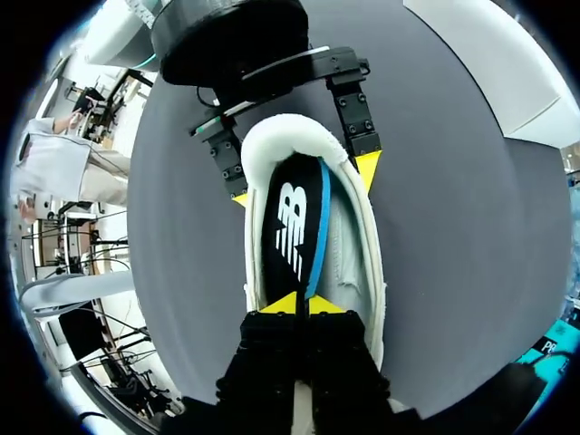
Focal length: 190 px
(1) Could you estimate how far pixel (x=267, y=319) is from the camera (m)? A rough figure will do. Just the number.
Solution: 0.08
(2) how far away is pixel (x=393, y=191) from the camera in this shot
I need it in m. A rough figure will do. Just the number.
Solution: 0.17
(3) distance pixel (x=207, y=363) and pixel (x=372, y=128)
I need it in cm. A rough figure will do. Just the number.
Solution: 38
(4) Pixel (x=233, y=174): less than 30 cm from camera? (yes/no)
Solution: yes
